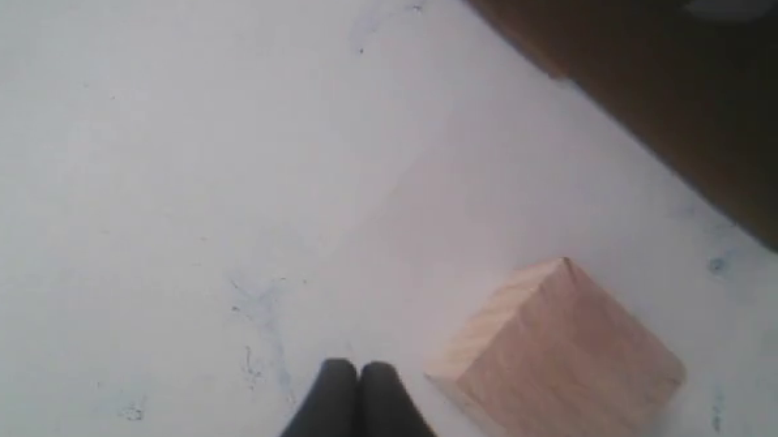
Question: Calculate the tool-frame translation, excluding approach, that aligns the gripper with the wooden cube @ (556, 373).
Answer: right by 6.8 centimeters and down by 4.6 centimeters

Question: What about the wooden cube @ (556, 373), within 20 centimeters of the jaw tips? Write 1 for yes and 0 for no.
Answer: 1

